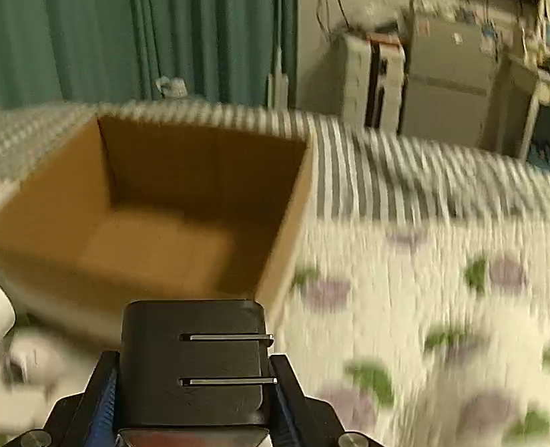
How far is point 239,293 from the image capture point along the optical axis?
0.338 meters

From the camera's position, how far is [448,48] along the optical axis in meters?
1.520

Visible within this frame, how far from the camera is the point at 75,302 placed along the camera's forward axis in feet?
0.802

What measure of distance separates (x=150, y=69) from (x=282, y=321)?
2.148 m

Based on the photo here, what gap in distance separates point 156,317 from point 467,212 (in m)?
0.385

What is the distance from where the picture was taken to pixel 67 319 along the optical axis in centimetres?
26.5

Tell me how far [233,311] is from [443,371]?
238 mm

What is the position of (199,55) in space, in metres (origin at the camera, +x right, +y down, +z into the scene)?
(-0.379, -0.924, 2.097)

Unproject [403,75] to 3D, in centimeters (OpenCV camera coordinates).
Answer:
(56.3, -62.1, 161.8)

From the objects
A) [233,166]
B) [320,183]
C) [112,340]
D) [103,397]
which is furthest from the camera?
[320,183]

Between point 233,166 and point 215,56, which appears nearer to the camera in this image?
point 233,166

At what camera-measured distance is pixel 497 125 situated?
184.0 cm

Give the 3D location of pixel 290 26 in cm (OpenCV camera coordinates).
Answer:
(11.3, -100.0, 194.0)

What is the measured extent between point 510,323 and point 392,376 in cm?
12.1

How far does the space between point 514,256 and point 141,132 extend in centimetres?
38.1

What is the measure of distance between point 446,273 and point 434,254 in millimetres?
22

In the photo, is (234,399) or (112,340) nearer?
(234,399)

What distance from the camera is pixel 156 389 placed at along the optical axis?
0.301 ft

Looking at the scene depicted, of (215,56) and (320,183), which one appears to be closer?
(320,183)

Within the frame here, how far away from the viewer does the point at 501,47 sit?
5.553 ft

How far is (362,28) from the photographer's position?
64.09 inches

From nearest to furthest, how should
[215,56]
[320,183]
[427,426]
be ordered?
1. [427,426]
2. [320,183]
3. [215,56]

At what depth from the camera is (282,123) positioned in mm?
560
